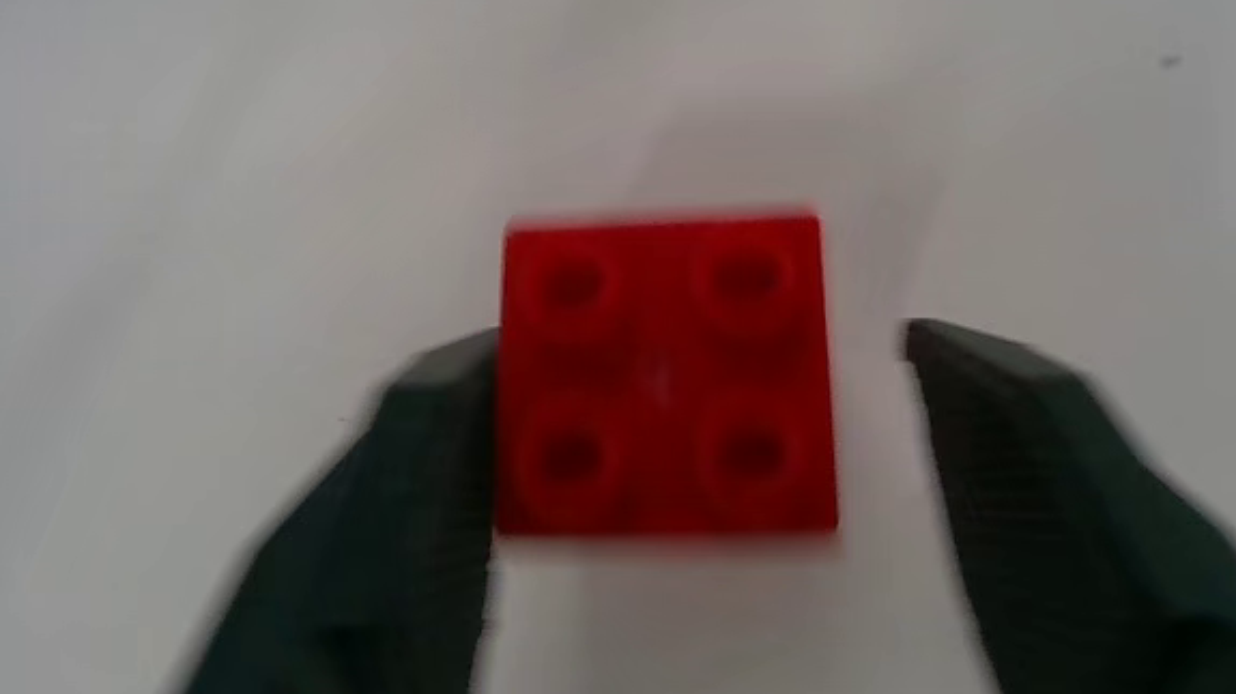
Prompt: Width of the red cube seen at x=667, y=374 please. Measure in centimeters.
Response: 3.4 centimetres

